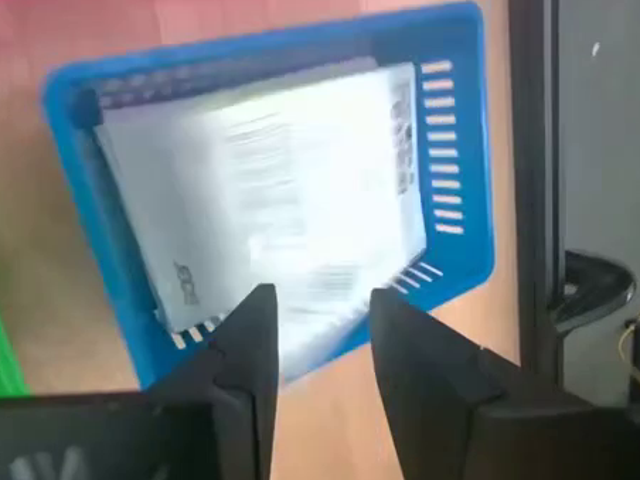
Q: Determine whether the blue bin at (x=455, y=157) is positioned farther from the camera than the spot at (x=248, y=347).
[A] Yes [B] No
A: A
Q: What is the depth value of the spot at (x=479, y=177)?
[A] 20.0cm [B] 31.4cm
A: A
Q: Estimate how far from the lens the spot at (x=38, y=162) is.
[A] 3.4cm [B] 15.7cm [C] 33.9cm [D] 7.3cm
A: B
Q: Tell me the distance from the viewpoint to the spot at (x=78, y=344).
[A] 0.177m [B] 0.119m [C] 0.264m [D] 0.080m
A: A
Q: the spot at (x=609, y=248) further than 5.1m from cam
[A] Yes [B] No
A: B
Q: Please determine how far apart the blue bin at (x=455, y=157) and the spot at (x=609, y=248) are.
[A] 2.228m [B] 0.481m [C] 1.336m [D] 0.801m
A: A
